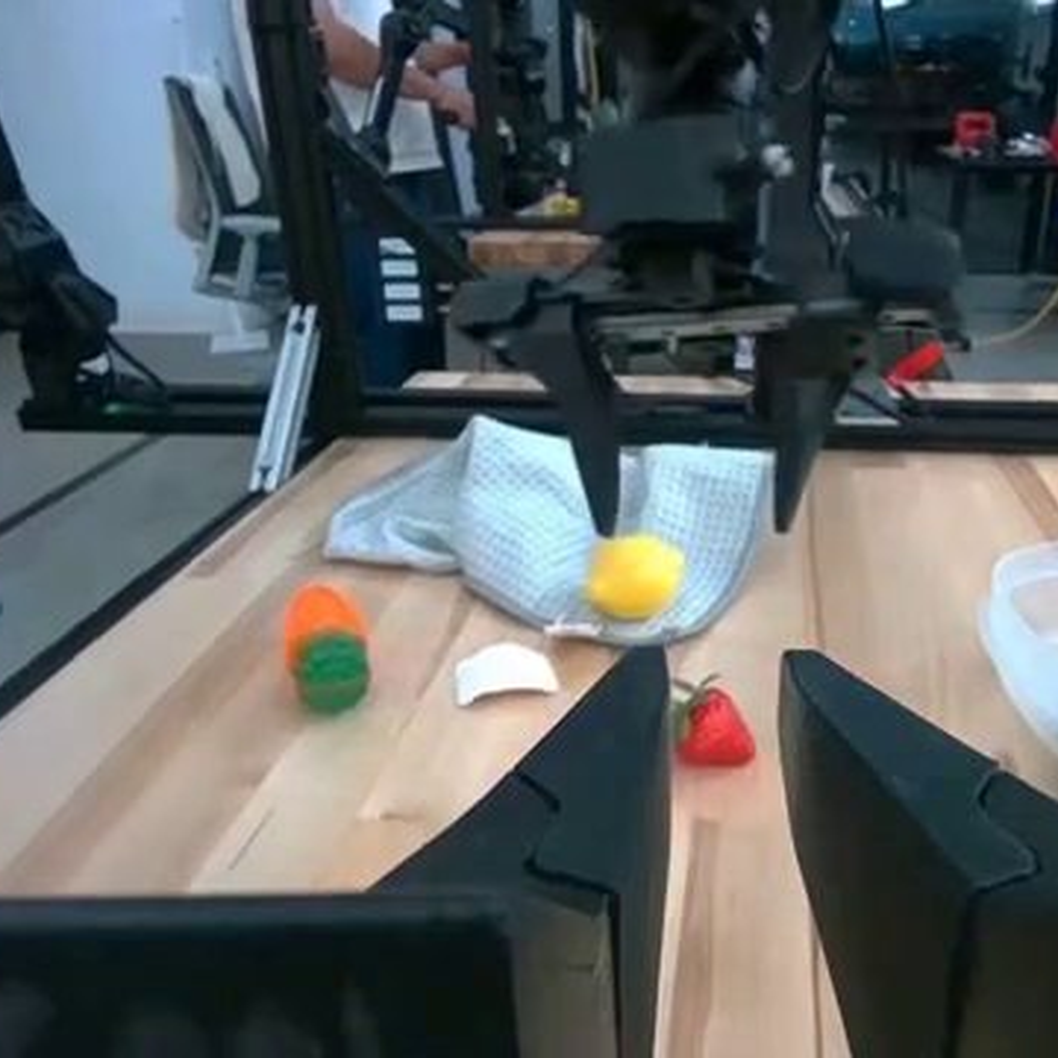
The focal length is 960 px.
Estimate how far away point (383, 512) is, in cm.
59.9
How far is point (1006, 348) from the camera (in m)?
3.70
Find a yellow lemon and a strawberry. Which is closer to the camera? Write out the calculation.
Yellow lemon: at (639, 562), depth ≈ 49.1 cm
Strawberry: at (709, 724), depth ≈ 39.1 cm
Compare the depths: 39.1 < 49.1
Closer to the camera: strawberry
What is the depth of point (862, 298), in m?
0.34
